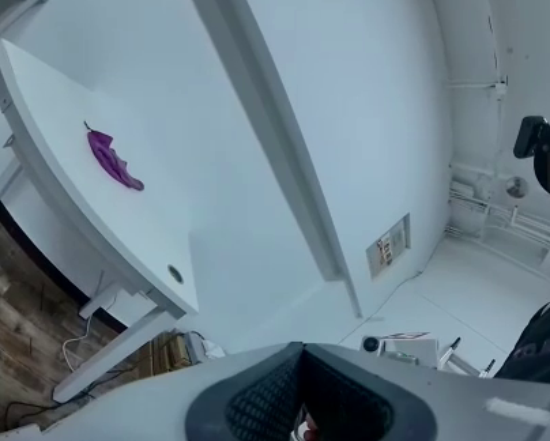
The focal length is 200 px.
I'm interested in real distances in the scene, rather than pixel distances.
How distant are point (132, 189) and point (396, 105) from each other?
1.474 meters

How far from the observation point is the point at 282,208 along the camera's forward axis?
3.909ft

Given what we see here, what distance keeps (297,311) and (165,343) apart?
0.957 metres

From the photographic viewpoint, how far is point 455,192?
1722 millimetres

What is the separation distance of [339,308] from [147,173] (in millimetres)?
1721

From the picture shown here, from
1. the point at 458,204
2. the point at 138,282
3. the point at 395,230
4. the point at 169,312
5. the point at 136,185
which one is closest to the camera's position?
the point at 138,282

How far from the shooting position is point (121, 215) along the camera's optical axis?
1.514ft

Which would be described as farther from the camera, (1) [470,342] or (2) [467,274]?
(2) [467,274]

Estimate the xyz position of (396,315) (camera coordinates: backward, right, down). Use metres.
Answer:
(-1.685, 1.192, 0.922)

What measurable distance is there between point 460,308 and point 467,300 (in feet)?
0.412

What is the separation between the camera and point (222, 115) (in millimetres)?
910

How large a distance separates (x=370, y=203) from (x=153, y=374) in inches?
65.74

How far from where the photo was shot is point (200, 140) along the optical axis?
2.988ft

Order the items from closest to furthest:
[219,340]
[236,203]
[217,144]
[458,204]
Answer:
[217,144]
[236,203]
[219,340]
[458,204]

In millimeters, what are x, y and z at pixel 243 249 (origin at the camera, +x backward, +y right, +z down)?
(-1175, -185, 166)

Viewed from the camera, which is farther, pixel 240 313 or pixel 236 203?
pixel 240 313

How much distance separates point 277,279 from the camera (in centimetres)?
135.5

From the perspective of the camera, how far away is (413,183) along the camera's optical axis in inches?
56.26

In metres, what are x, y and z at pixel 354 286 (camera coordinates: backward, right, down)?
(-1.511, 0.632, 0.524)

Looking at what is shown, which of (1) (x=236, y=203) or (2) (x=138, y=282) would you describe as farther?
(1) (x=236, y=203)

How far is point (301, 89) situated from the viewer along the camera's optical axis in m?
0.866

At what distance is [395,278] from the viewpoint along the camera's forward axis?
70.19 inches

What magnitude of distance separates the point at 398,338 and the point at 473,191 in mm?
2294
